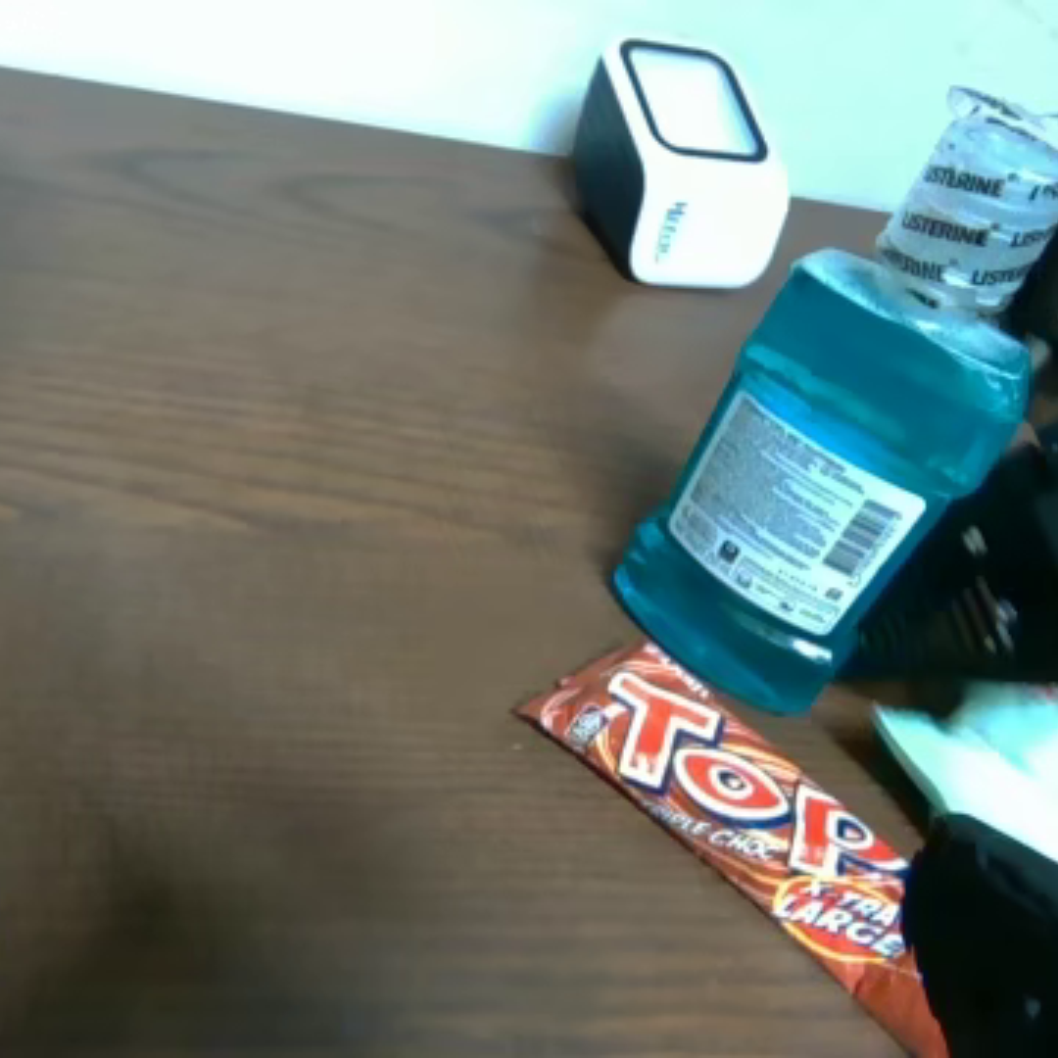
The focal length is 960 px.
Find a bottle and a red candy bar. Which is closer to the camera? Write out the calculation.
Bottle: pixel (877, 398), depth ~ 23.8 cm
Red candy bar: pixel (627, 715), depth ~ 27.2 cm
Compare the depths: 23.8 < 27.2
Closer: bottle
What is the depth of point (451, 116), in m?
0.580
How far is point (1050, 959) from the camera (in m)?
0.071
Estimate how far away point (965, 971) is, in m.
0.081
